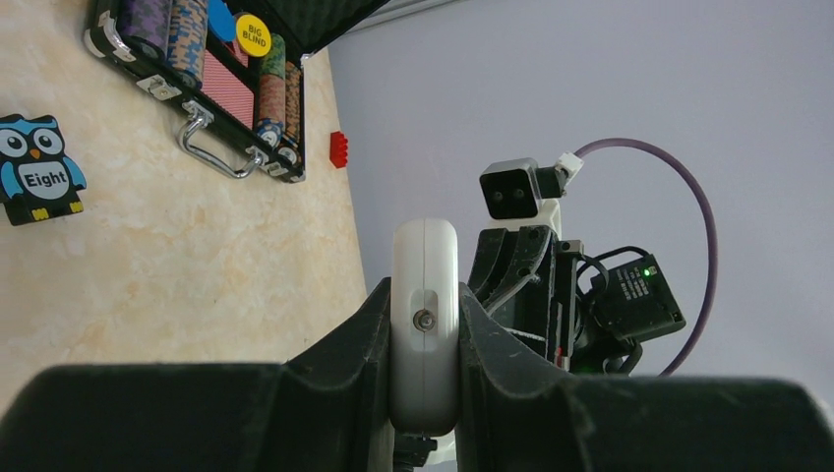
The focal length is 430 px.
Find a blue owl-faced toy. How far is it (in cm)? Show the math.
Location: (41, 177)
Opposite edges: (43, 116), (43, 219)
Size in the image = 219 - 116 = 103 px
Actual size ≈ 7.2 cm
Depth = focal length · actual size / size in the image = 430 · 7.2 / 103 = 30.1 cm
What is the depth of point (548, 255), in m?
0.289
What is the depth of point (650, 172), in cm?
79.0
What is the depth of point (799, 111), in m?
0.737
